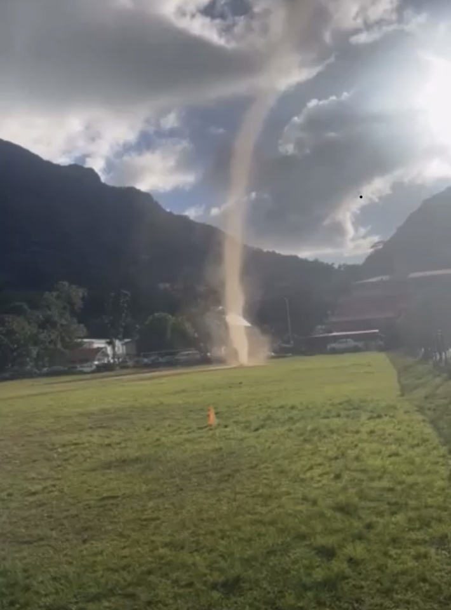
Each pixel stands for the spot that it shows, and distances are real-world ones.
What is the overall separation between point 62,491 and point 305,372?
72.3 feet

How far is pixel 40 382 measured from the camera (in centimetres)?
4900

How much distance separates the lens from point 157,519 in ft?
25.0

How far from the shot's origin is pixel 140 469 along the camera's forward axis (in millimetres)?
10078

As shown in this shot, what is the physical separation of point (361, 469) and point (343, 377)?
16.1 metres

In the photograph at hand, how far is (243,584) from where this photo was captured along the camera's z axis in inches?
229

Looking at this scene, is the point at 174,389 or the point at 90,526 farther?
the point at 174,389

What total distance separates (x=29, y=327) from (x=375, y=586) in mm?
76649

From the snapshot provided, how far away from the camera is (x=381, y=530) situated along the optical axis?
654cm

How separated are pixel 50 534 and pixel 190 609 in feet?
8.10

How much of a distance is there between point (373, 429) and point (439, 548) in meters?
5.53

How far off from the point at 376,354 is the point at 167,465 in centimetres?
3730

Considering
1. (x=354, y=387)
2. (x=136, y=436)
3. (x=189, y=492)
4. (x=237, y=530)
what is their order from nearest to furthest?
(x=237, y=530) → (x=189, y=492) → (x=136, y=436) → (x=354, y=387)

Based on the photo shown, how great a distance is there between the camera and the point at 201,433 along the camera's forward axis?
12.9 meters

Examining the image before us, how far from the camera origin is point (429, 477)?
8016 millimetres

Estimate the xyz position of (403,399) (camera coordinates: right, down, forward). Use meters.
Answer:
(3.53, 1.88, 15.32)

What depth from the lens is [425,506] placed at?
708 centimetres

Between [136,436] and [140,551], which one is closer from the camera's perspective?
[140,551]

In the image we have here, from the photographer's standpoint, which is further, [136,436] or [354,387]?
[354,387]

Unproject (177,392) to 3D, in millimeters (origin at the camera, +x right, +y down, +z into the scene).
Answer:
(-1450, 2641, 23281)

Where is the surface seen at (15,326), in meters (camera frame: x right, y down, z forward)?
(-21.07, 2.20, 77.25)

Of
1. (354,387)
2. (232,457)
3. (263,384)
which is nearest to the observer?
(232,457)

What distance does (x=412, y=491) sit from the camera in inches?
298
